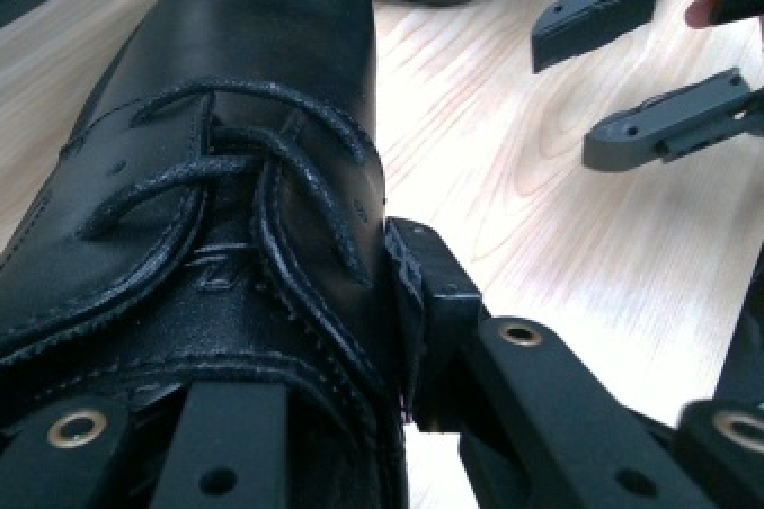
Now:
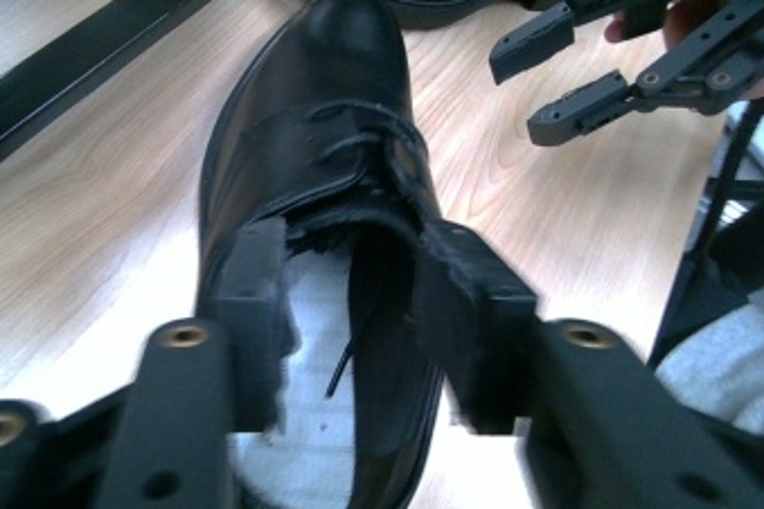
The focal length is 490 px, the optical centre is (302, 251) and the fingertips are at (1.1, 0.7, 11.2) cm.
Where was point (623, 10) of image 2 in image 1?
out of view
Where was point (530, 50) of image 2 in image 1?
[589, 27]
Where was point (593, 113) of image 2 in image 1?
[686, 132]
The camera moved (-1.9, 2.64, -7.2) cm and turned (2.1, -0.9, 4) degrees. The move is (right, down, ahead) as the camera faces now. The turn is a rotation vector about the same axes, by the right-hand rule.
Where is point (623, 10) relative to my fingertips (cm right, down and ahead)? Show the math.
Match in image 1: out of view, so can't triangulate
Estimated depth ≈ 23.3 cm
Right of the camera ≈ 15.5 cm
Down from the camera ≈ -11.6 cm
Offset = (right, down, depth) - fingertips = (15.5, -11.6, 23.3) - (1.1, 0.7, 11.2) = (14.4, -12.3, 12.1) cm
Between the fingers? no
